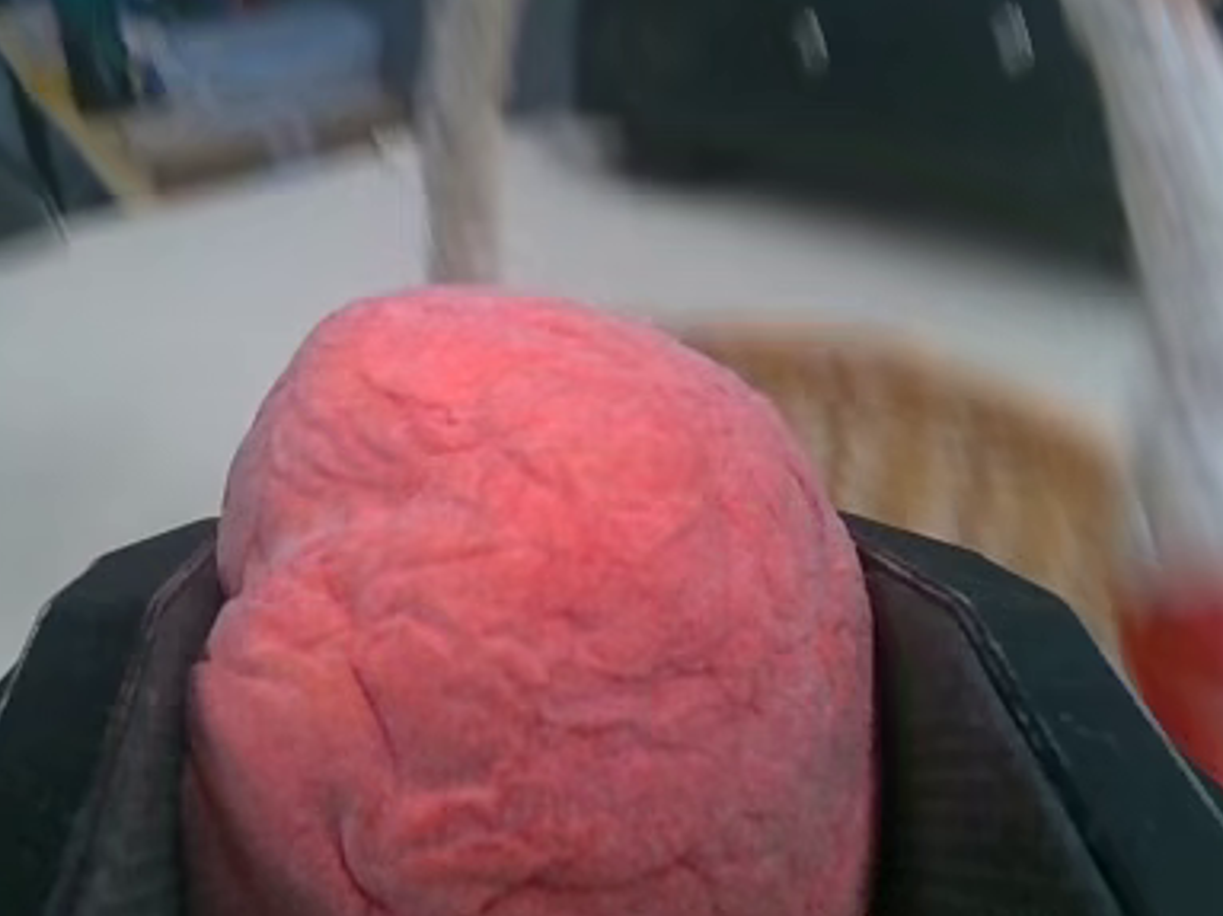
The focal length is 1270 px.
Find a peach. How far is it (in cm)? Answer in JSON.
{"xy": [528, 697], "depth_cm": 6.8}
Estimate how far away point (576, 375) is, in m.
0.083
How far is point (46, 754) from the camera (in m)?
0.063
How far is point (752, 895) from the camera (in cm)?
7.0
